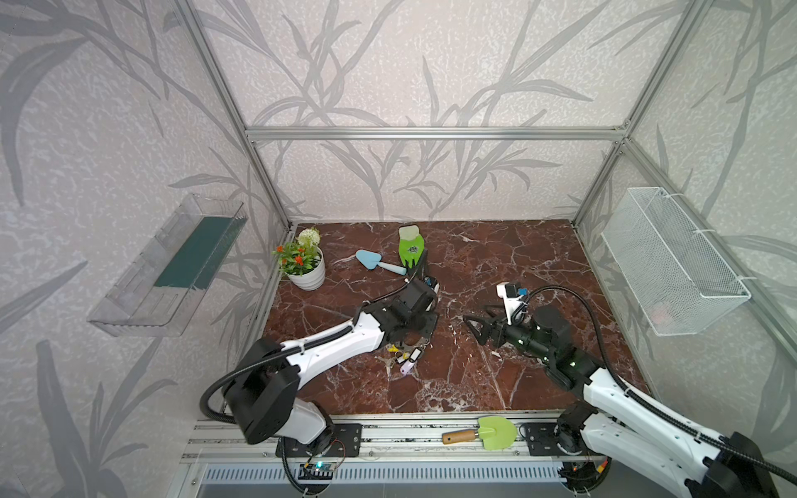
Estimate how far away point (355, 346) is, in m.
0.533
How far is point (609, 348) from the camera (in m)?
0.906
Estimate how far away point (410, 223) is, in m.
1.232
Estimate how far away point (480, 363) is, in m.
0.874
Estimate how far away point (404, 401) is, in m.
0.814
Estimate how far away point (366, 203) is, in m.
1.206
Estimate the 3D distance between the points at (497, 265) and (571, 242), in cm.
32.3
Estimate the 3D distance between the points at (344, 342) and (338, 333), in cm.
2.0
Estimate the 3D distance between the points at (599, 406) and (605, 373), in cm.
6.0
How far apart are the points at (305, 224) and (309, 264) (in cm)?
34.2
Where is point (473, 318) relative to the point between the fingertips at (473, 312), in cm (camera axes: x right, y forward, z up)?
-1.0, -6.0, 0.0
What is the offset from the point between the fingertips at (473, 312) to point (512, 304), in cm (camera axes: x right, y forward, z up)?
7.6, -7.8, 3.4
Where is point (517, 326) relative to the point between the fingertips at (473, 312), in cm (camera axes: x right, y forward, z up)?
8.3, -8.5, -1.3
